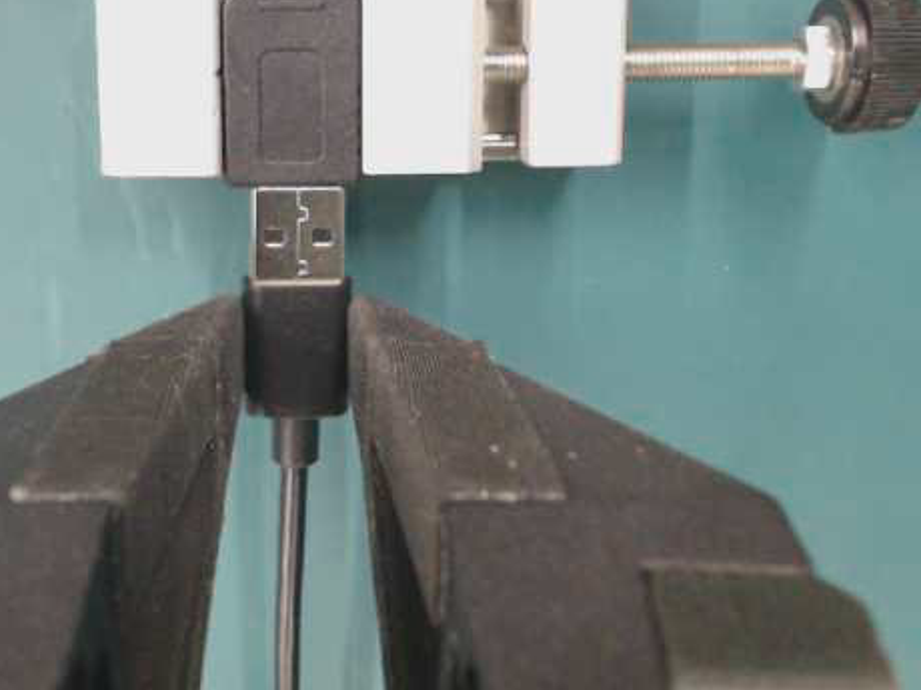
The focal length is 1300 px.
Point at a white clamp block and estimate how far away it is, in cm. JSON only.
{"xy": [159, 13], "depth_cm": 15.3}
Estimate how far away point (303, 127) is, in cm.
15.4
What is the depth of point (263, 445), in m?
0.19
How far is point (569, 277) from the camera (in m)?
0.19
